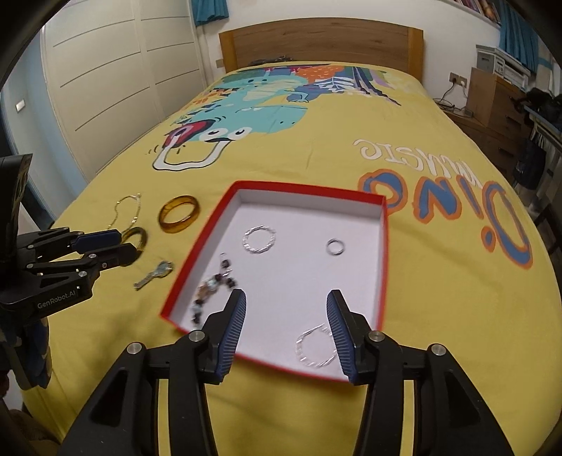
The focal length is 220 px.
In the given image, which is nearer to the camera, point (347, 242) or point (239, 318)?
point (239, 318)

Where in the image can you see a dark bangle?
(137, 236)

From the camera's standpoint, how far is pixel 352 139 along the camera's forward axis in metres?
0.42

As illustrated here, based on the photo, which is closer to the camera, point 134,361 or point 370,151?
point 134,361

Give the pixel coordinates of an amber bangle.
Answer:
(179,213)

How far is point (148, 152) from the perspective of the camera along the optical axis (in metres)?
0.56

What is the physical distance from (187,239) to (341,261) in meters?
0.21

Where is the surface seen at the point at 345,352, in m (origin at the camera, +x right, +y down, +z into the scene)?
(0.024, 0.045, 0.077)

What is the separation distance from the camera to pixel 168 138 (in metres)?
0.60

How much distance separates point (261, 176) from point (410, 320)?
0.981ft

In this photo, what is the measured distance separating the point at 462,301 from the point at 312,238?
7.87 inches

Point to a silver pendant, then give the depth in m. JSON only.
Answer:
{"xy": [154, 274], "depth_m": 0.259}

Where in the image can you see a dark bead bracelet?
(210, 287)

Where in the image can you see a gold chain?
(128,207)

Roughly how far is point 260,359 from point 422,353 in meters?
0.15

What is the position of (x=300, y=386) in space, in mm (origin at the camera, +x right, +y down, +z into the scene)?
(12, 130, 160)

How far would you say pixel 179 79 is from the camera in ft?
3.95

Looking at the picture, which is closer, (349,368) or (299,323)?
(349,368)

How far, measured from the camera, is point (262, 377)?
168mm

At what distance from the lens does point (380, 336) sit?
7.4 centimetres

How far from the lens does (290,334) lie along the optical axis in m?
0.19

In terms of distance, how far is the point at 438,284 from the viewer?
199 mm

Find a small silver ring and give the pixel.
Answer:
[335, 246]
